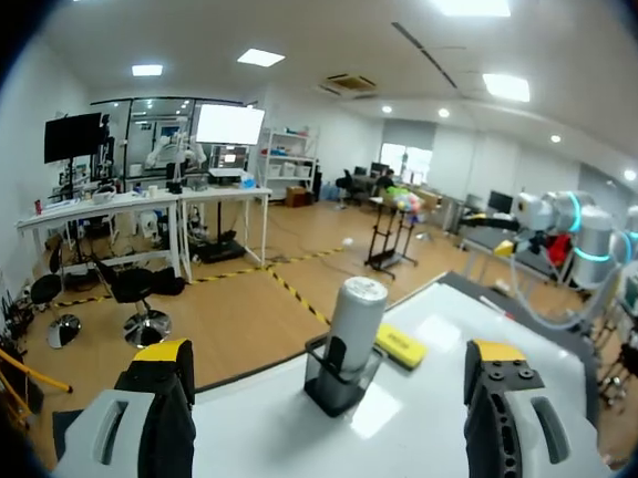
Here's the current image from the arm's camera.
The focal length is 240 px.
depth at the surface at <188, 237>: 2.48 m
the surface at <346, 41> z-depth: 2.05 m
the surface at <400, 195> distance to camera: 2.18 m
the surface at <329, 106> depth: 4.72 m
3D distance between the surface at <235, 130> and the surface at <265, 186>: 2.52 m
